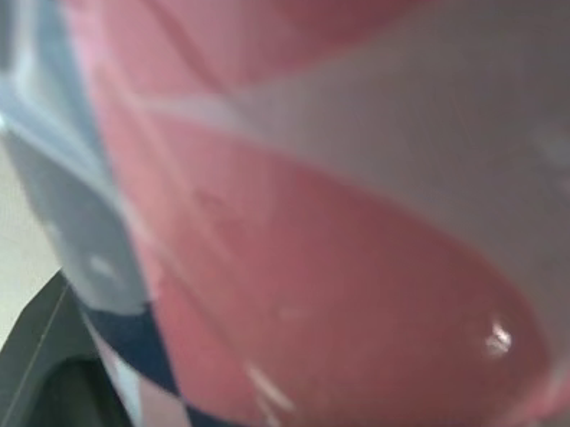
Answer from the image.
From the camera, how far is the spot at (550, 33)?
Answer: 4.8 centimetres.
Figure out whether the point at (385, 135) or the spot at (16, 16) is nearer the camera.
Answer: The point at (385, 135).
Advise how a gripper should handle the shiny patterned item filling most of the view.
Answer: Grip it gently, avoiding tears
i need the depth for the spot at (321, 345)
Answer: I'd say 5.4 centimetres.
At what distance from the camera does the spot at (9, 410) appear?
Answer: The camera is 6.2 centimetres from the spot at (9, 410).
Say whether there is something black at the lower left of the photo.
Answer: Yes, there is something black at the lower left.
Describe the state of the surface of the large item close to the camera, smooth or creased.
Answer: Slightly creased
